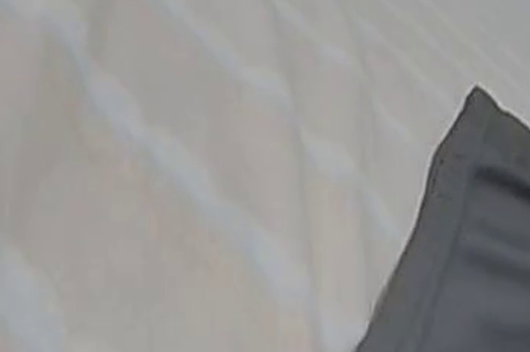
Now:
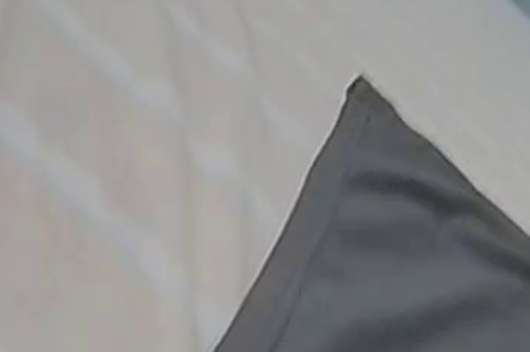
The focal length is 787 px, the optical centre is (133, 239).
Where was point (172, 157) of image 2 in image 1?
[285, 147]
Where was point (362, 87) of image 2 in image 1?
[479, 95]
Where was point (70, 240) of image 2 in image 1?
[179, 227]
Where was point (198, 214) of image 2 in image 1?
[315, 211]
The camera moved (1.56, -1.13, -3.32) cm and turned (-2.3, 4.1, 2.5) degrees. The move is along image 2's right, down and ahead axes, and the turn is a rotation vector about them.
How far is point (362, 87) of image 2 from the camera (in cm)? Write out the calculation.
Match in image 1: (479, 95)
Lens distortion: too large to triangulate
Estimated depth ~ 43.1 cm
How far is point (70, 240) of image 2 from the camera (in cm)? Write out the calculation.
Match in image 1: (179, 227)
Lens distortion: small
Corrected for the turn = (179, 227) rotated by (2.3, -4.1, -2.5) degrees = (121, 195)
Disparity in x = 121 - 70 = 51 px
Pixels from centre = 121 - 133 = -12 px
Depth = (focal length * move right - pixels from centre * move ahead) / disparity = (787 * 1.56 - (-12) * (-3.32)) / 51 = (1227.72 - 39.84) / 51 = 1187.88 / 51 = 23.3 cm
